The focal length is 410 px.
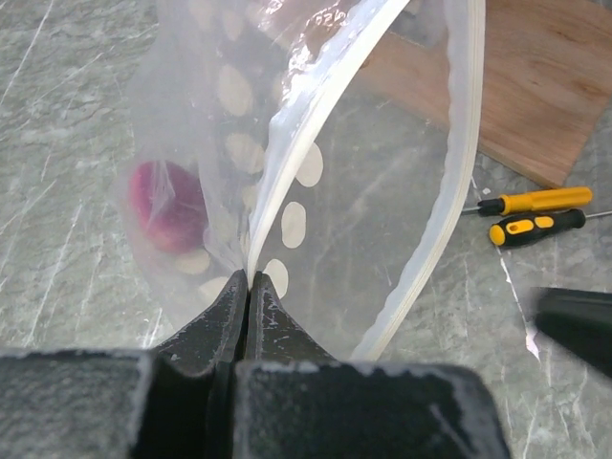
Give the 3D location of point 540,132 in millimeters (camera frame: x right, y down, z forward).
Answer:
(222, -92, 409)

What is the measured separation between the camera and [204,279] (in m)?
0.353

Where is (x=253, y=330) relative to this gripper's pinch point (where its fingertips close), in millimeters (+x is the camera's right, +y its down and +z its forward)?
(7, 4, -57)

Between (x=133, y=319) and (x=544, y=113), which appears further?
(x=544, y=113)

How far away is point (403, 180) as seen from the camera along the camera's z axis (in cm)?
40.1

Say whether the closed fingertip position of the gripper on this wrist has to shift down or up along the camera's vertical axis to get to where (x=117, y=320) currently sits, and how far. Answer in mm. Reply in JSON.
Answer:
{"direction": "down", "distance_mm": 61}

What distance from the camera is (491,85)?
424 millimetres

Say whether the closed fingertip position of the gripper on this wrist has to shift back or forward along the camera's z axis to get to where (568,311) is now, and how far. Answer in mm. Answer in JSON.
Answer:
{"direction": "back", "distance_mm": 64}

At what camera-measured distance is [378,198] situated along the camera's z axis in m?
0.394

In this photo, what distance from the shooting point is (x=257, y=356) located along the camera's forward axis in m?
0.076

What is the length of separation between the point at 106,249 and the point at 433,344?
30.0 cm

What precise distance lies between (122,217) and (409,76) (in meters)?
0.317

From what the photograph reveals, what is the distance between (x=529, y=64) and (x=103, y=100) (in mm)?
438

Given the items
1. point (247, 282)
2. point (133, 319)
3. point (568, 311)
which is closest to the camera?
point (568, 311)

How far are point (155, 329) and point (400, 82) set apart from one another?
1.102 ft

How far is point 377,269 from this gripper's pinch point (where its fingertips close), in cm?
23.8

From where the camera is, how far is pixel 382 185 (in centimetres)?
39.9

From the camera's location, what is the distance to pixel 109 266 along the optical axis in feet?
1.181

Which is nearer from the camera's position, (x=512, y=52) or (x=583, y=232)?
(x=583, y=232)

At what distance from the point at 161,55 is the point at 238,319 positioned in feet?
1.380

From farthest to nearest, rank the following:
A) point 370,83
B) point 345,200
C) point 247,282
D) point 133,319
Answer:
point 370,83 → point 345,200 → point 133,319 → point 247,282

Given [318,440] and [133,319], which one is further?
[133,319]

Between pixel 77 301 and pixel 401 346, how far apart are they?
0.929ft

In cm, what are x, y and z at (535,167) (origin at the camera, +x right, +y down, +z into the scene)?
(21.1, -5.7, 39.7)

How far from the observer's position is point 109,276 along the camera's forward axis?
0.357 metres

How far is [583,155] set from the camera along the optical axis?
16.45 inches

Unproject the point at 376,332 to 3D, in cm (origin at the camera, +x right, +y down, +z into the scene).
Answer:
(5.7, 8.5, 34.8)
